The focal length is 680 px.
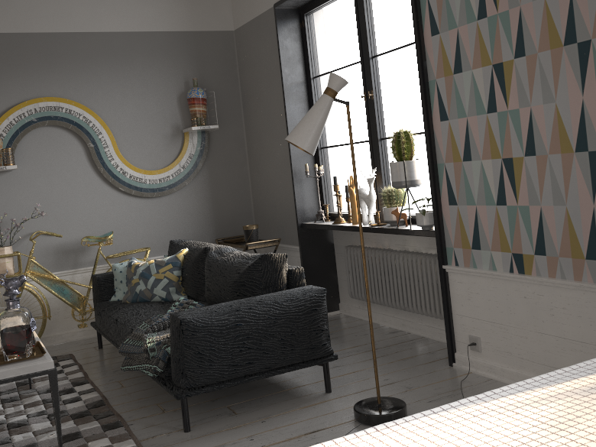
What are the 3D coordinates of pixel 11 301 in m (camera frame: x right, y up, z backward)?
(-1.33, -0.36, -3.12)

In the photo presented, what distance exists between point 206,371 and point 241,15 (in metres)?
3.80

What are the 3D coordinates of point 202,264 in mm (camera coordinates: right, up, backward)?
(-662, -283, -4672)

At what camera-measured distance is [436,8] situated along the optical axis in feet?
12.5

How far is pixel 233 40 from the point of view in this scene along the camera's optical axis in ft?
20.8

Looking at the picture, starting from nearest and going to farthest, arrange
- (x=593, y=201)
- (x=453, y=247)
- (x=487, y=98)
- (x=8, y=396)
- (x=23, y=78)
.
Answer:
(x=593, y=201) → (x=487, y=98) → (x=453, y=247) → (x=8, y=396) → (x=23, y=78)

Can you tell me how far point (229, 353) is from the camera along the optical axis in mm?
3451

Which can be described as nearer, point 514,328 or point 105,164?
point 514,328

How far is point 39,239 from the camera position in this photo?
5.59m

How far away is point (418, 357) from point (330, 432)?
1.20 meters

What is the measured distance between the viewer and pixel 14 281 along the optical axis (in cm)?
313

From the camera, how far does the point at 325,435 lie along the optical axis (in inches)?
128

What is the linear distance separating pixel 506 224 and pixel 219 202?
3292 mm

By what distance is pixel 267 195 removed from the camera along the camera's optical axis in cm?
616

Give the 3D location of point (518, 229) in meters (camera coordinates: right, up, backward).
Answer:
(1.12, -0.03, -3.51)

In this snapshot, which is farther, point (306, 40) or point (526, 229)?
point (306, 40)

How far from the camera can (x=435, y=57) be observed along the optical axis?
387cm

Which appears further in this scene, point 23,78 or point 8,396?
point 23,78

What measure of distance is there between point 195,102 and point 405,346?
287cm

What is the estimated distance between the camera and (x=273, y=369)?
3.63 metres

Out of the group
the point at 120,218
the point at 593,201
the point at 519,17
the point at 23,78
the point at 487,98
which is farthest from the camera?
the point at 120,218

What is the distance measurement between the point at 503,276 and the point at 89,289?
343 centimetres

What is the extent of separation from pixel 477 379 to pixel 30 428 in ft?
8.02
